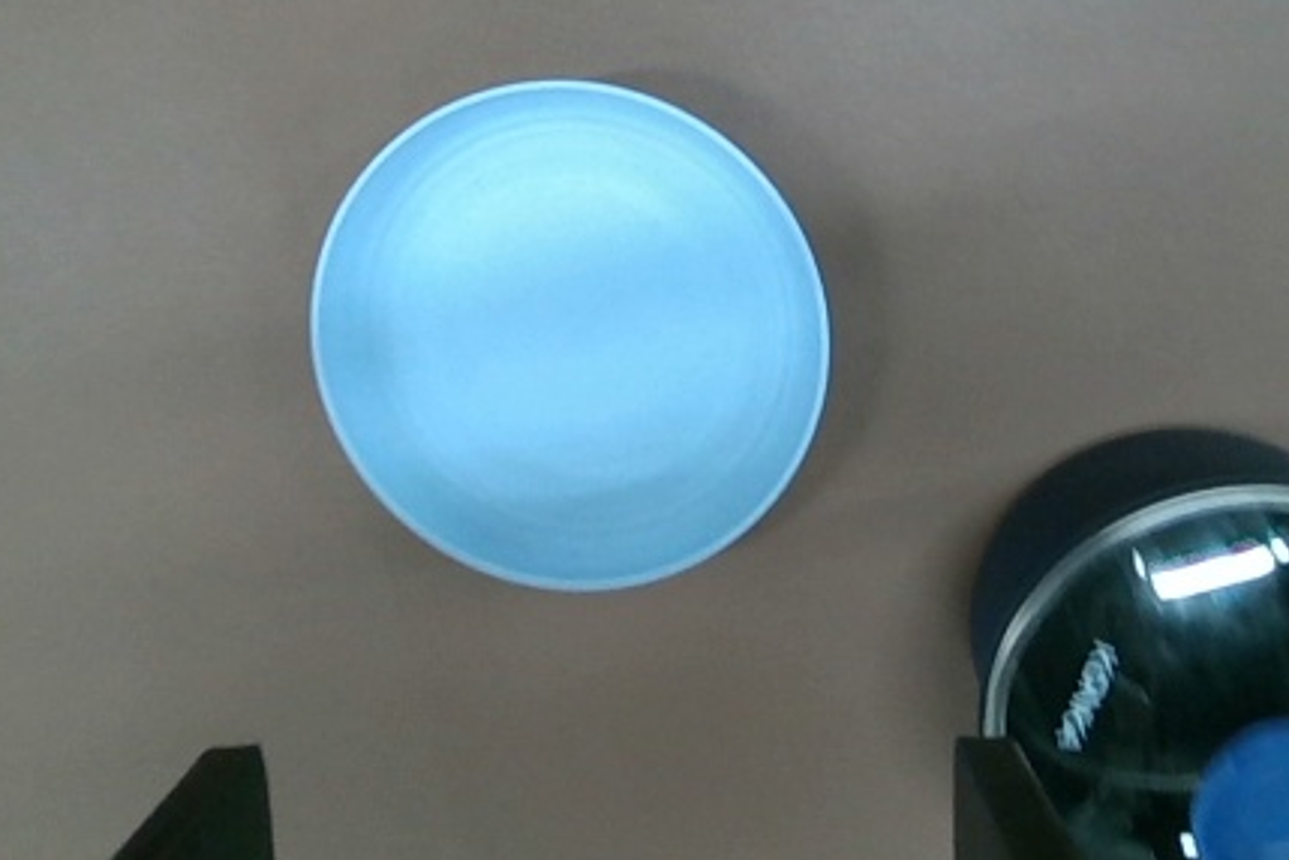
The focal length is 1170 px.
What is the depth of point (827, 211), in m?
0.444
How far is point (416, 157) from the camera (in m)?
0.441
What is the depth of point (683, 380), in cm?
45.9
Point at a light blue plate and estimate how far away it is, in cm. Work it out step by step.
Position in the image: (572, 320)
Endpoints: (313, 335), (827, 335)
Apparent span = 827 - 313 = 514 px
Real span ≈ 19.9 cm
Depth = focal length * real span / apparent span = 1170 * 19.9 / 514 = 45.3 cm
